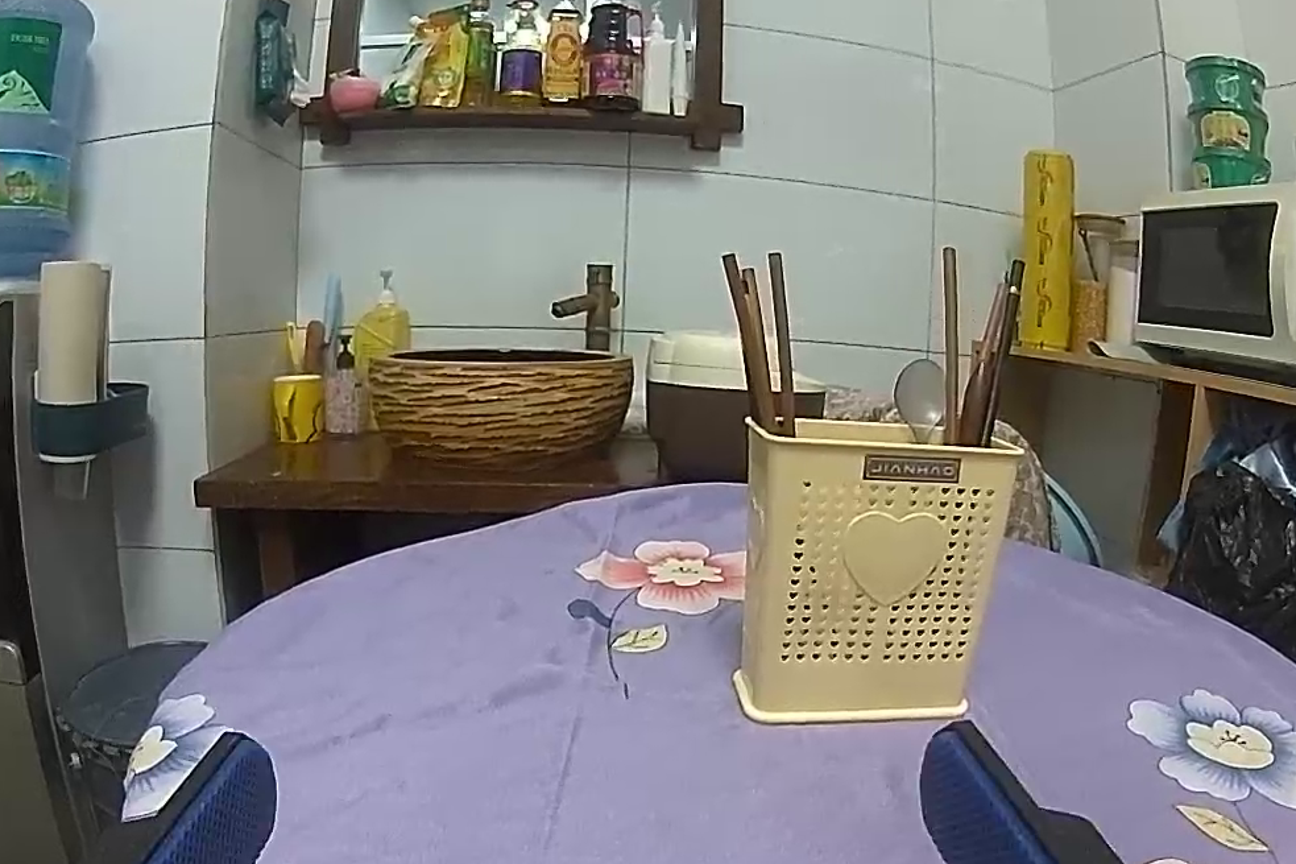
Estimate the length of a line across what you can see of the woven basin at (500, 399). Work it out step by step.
Real span ≈ 14.8 cm
Edge pixels: (496, 350), (496, 466)
Apparent span = 466 − 350 = 116 px
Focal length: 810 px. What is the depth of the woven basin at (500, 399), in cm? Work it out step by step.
Distance from the camera = focal length × real span / apparent span = 810 × 14.8 / 116 = 103.3 cm
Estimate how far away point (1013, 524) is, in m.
1.041
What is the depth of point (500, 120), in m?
1.263
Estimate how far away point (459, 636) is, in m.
0.512
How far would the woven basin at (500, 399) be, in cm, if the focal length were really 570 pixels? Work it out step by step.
Distance from the camera = focal length × real span / apparent span = 570 × 14.8 / 116 = 72.7 cm
